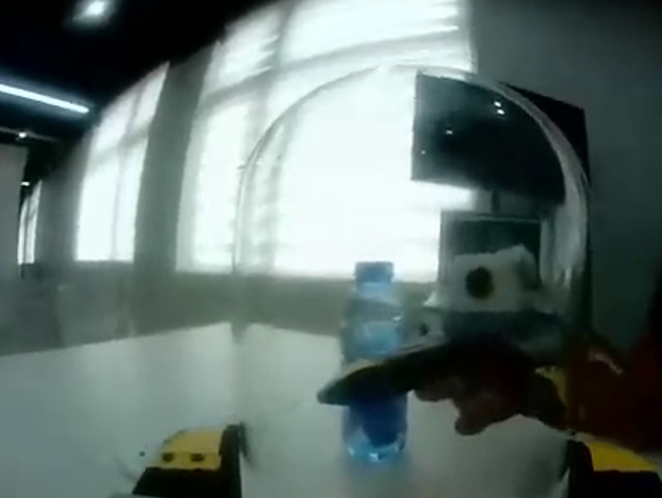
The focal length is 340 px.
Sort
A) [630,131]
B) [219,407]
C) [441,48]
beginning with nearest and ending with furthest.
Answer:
1. [219,407]
2. [630,131]
3. [441,48]

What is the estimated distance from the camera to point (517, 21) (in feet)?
3.636

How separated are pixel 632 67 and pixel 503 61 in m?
0.570

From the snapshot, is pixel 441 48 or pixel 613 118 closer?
pixel 613 118

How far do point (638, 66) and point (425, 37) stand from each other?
95.4 centimetres

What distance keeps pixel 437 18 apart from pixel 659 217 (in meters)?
1.299

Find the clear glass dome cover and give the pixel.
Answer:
(418, 270)

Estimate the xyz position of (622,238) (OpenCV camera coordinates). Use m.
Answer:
(0.964, -0.073, 0.831)

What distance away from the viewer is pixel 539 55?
1045 millimetres

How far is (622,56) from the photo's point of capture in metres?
0.845

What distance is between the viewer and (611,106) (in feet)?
2.879

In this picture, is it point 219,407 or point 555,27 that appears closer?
point 219,407

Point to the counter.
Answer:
(34,430)

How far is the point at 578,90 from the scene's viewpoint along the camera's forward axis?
3.132 ft

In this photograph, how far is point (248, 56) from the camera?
1.762 m

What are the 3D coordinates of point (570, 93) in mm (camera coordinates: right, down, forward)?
(860, -650, 971)

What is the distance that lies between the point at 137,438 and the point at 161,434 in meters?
0.036

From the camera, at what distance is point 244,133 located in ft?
5.179

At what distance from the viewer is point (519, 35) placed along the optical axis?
109.8cm

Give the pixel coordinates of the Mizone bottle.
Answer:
(375, 318)
